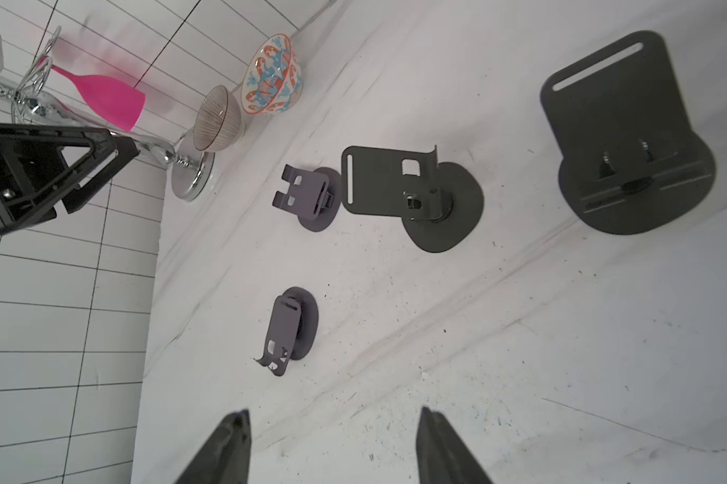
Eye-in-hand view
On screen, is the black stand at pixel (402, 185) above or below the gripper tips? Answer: above
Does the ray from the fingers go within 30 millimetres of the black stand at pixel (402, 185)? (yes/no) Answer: no
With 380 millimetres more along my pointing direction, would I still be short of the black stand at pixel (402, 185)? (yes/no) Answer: no
